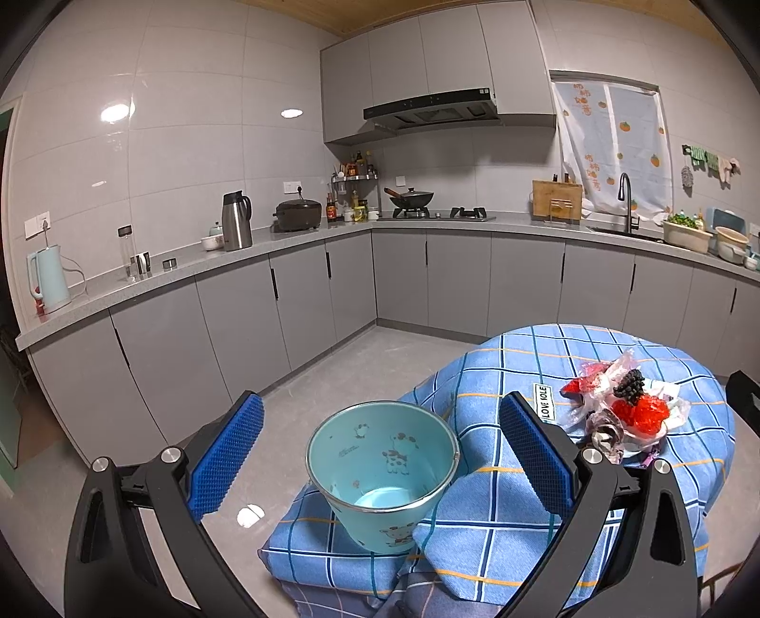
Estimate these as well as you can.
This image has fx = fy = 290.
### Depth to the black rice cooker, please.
168.8 centimeters.

